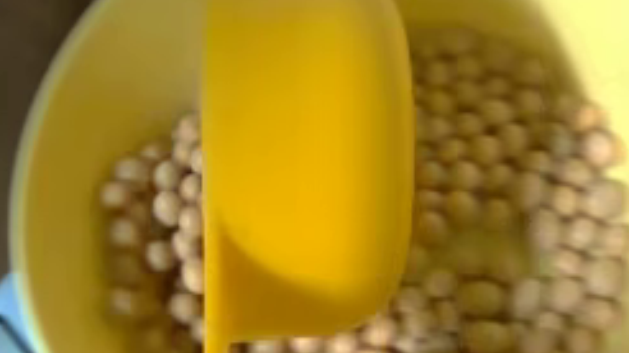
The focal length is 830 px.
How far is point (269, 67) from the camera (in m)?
0.116
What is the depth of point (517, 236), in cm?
15.9
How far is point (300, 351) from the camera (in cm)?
16.1
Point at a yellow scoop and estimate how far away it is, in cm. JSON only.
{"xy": [305, 65], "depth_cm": 11.7}
